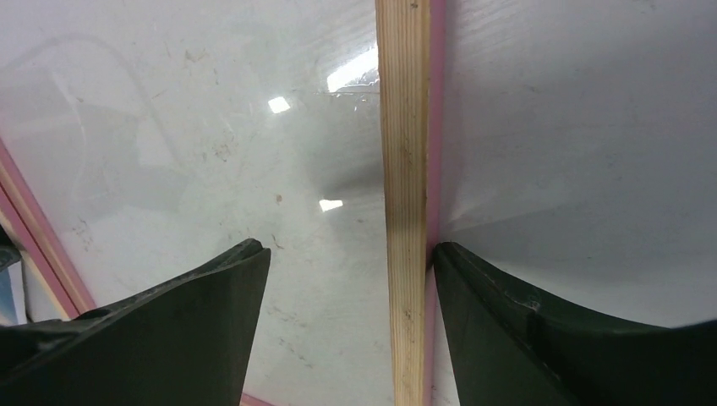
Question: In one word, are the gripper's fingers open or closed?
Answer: Open

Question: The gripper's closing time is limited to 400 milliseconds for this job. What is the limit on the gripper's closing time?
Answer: 400 milliseconds

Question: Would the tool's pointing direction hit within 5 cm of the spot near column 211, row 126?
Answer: No.

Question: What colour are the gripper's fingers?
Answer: Black

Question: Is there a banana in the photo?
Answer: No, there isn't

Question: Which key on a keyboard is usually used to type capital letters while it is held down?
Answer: The Shift key

